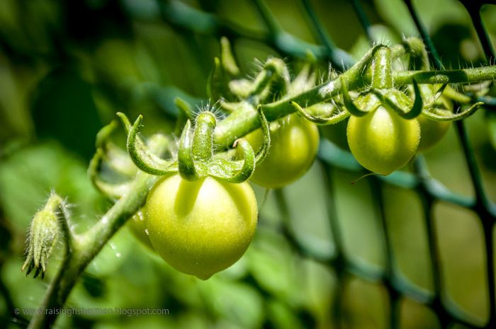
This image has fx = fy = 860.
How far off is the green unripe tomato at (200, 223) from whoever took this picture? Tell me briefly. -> Somewhere near 16.5 cm.
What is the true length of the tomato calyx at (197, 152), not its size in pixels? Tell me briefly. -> Probably 2.7 cm.
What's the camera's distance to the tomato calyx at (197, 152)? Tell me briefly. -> About 17.1 cm.
